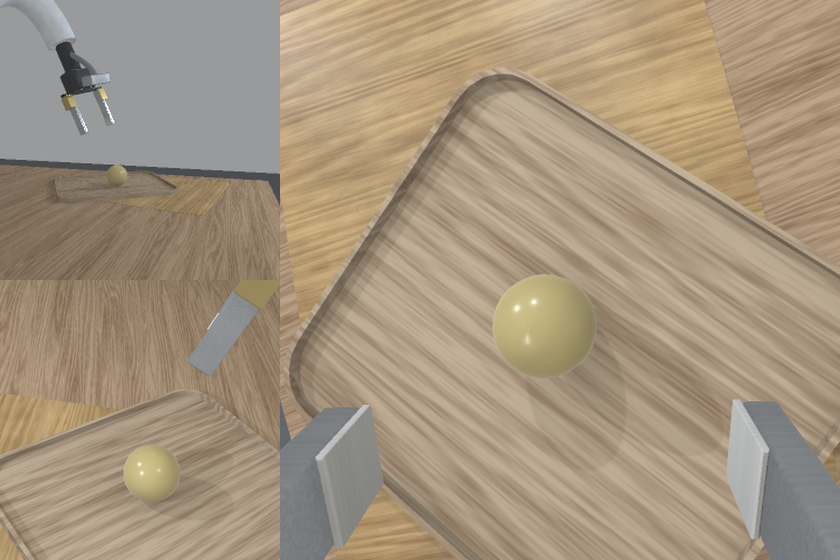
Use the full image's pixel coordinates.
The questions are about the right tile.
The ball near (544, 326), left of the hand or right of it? left
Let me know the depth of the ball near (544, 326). 214mm
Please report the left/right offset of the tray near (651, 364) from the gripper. right: 43mm
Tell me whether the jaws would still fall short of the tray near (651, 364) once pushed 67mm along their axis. yes
